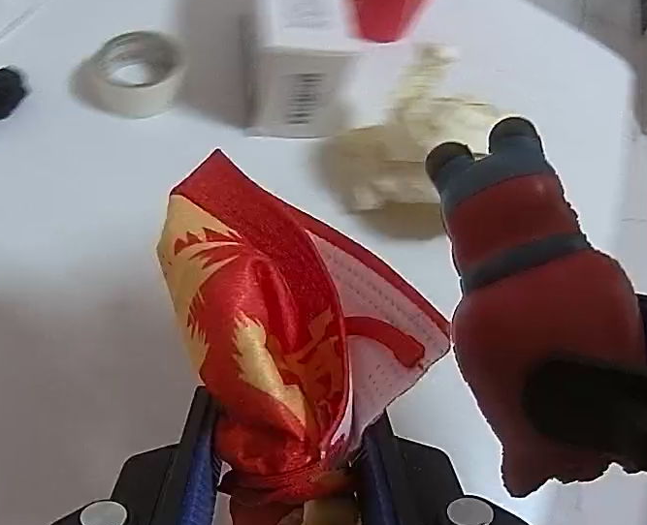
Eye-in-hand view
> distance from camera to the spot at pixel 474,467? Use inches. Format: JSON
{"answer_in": 9.5}
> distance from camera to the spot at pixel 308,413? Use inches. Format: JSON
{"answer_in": 4.1}
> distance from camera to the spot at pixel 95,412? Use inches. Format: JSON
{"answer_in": 8.6}
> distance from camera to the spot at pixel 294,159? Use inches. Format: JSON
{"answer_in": 11.8}
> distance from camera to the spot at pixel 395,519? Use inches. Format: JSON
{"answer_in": 3.3}
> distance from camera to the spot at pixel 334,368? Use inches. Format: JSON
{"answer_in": 4.2}
